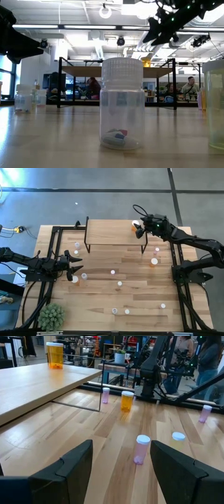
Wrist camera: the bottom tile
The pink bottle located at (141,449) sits 308 millimetres from the camera.
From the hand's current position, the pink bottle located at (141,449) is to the right.
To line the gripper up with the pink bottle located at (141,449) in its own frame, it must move 104 millimetres down.
